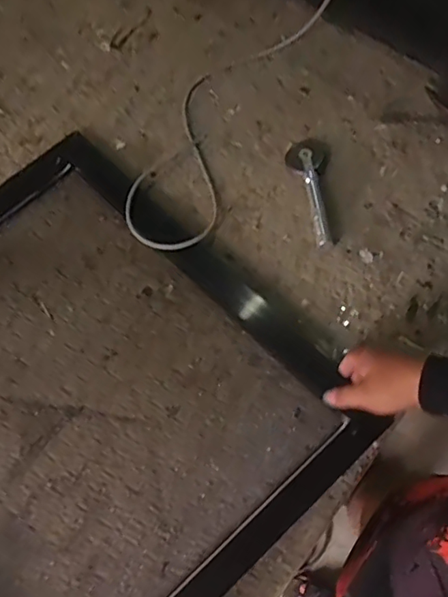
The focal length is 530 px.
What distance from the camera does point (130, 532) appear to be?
583 mm

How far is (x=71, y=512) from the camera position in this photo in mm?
602

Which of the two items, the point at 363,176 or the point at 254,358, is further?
the point at 363,176

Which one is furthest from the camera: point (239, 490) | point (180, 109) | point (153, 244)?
point (180, 109)

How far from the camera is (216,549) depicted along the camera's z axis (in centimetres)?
56.6

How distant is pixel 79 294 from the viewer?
73.7cm

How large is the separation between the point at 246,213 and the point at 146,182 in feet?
0.48

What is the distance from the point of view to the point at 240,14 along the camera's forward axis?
2.956ft

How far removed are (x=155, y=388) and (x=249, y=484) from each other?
16.9cm

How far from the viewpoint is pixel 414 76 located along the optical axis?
32.41 inches

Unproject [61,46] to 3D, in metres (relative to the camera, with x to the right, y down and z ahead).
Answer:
(-0.230, -0.349, 0.920)

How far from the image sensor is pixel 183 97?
862 millimetres

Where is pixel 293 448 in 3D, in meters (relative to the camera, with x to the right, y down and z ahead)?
(0.083, 0.182, 0.608)

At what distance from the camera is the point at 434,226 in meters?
0.72

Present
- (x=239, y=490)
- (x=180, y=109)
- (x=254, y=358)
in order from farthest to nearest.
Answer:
(x=180, y=109)
(x=254, y=358)
(x=239, y=490)

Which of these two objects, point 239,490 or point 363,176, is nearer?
point 239,490

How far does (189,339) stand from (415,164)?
0.40m

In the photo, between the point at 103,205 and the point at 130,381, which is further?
the point at 103,205

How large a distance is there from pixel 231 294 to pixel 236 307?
0.059 feet

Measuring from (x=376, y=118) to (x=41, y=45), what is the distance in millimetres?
503

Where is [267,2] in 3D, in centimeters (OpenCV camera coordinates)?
(7.2, -40.9, 88.6)

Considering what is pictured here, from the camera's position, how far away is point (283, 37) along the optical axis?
0.89 meters

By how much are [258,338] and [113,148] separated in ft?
1.14
